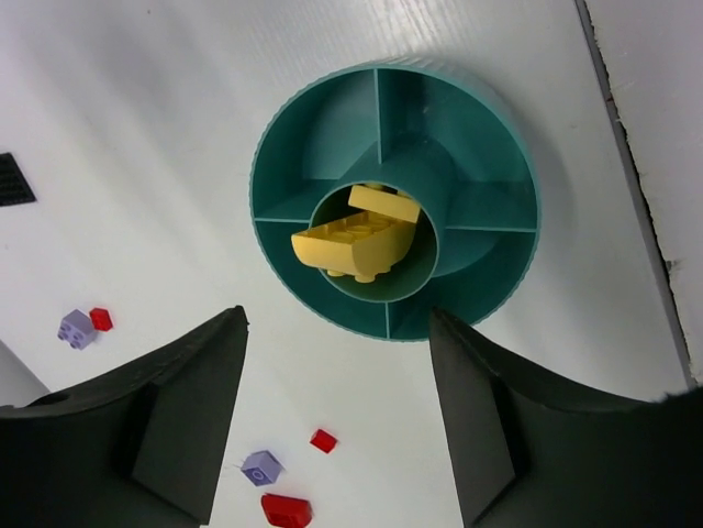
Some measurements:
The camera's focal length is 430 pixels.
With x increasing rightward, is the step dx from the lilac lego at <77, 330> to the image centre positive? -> yes
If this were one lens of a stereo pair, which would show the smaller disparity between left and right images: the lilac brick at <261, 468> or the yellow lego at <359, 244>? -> the lilac brick
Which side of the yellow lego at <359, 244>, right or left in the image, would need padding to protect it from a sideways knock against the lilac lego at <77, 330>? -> left
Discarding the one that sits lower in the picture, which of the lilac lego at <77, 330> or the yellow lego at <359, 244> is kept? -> the yellow lego
